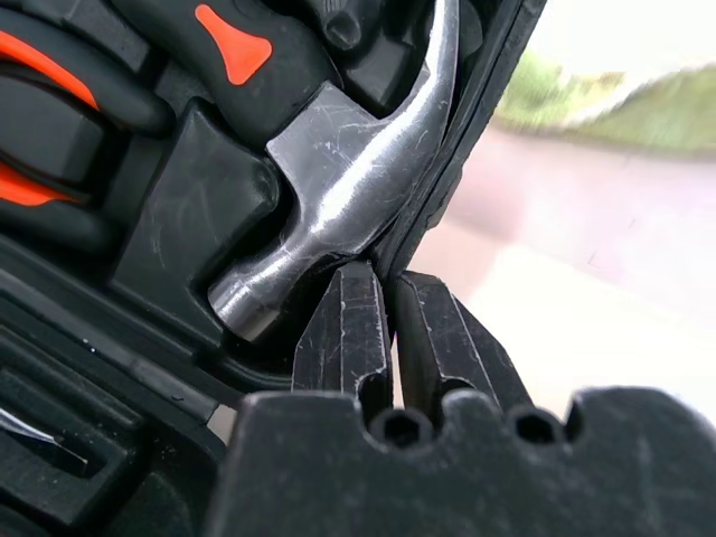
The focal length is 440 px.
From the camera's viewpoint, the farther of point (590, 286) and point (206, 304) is point (590, 286).
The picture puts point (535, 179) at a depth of 20.0 cm.
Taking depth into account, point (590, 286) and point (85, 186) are 17.2 cm apart.
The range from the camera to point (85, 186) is 10.7 cm.
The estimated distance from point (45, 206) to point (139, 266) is 3.8 cm.
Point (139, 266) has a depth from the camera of 9.7 cm.
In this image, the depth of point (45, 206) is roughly 11.1 cm.
